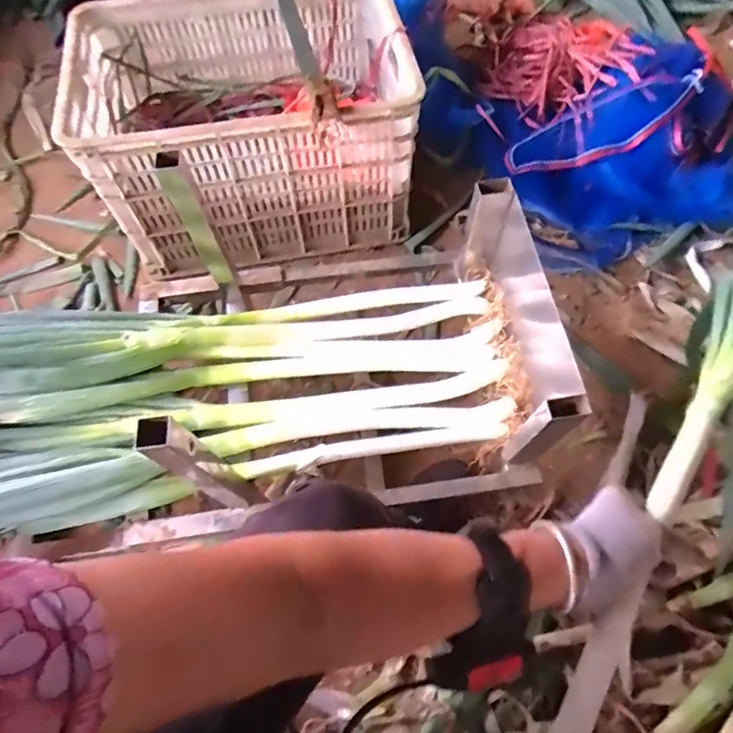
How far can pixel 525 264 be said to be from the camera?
664 millimetres

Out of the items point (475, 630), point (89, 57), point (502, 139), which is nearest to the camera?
point (475, 630)

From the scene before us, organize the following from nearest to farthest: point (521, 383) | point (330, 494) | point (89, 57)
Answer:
point (330, 494), point (521, 383), point (89, 57)

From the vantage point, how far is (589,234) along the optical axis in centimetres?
97.0

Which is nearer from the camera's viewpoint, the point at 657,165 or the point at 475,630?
the point at 475,630

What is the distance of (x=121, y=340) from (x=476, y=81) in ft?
3.11

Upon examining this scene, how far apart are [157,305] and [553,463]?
2.020ft

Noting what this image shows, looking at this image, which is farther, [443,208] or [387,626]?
[443,208]

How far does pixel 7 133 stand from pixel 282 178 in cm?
88.5

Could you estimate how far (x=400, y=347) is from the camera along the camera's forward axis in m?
0.67

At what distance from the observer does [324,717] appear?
2.099 feet

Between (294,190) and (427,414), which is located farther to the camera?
(294,190)

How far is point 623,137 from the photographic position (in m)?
1.05

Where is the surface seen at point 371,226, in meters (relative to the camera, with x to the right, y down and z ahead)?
(0.010, -0.254, 0.941)

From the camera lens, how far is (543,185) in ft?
3.30

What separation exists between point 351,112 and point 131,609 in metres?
0.67

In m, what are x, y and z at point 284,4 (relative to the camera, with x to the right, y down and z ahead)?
(-0.136, -0.609, 0.879)

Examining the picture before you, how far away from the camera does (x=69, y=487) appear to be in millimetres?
559

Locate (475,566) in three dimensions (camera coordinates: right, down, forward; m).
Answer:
(0.068, 0.124, 0.318)

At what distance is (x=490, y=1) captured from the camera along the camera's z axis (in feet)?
4.26

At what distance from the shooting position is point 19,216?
3.636 feet

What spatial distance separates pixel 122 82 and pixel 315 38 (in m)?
0.34

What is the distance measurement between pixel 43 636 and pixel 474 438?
0.49 m
